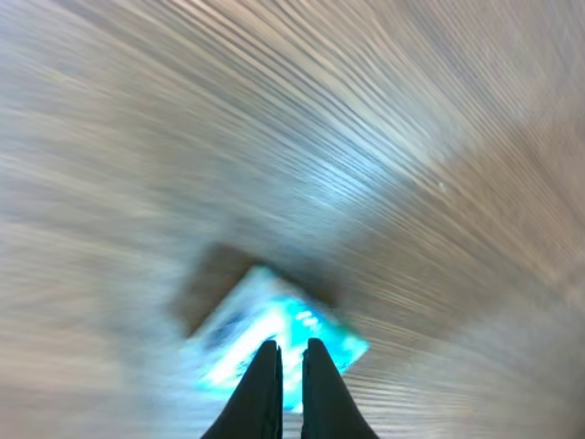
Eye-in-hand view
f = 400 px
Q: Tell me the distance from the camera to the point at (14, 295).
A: 137 millimetres.
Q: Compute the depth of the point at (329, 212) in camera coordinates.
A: 186 millimetres.
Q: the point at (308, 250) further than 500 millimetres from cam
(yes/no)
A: No.
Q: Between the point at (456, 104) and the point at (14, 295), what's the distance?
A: 203 millimetres.
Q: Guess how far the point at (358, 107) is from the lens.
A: 167 millimetres.
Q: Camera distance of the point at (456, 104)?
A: 192 millimetres.
